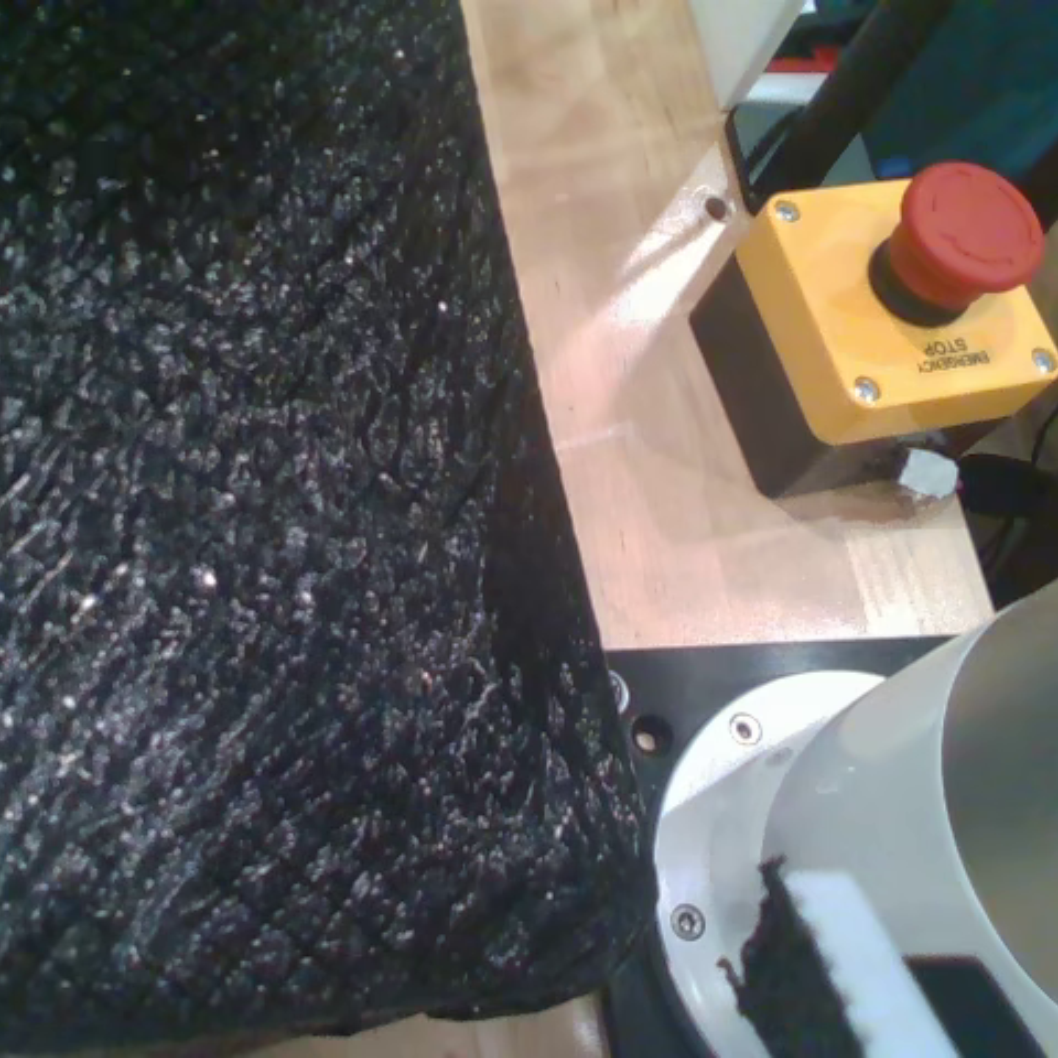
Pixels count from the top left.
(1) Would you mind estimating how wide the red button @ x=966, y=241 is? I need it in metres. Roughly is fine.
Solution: 0.04 metres
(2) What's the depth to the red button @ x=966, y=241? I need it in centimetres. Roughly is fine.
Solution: 34 centimetres
